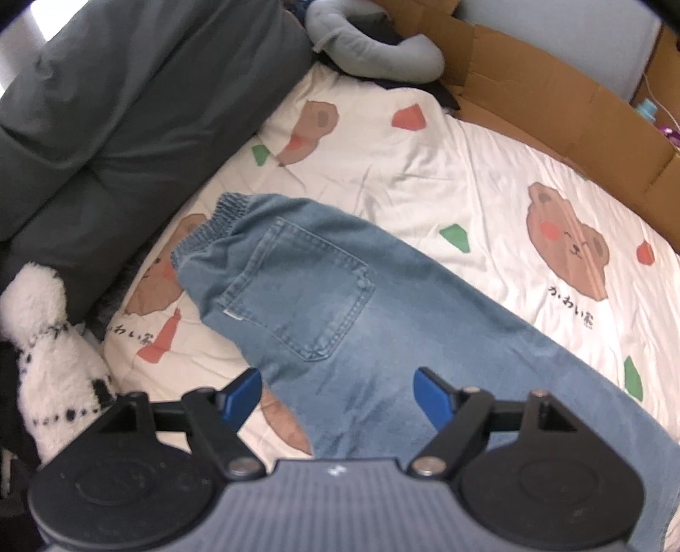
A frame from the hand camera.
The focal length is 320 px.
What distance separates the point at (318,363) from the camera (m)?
0.352 meters
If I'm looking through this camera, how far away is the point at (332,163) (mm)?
478 millimeters
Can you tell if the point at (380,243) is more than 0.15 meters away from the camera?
yes
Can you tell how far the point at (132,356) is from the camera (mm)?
370 millimeters
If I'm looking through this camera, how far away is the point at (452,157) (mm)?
474 millimeters
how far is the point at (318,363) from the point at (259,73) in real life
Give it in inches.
19.0 inches
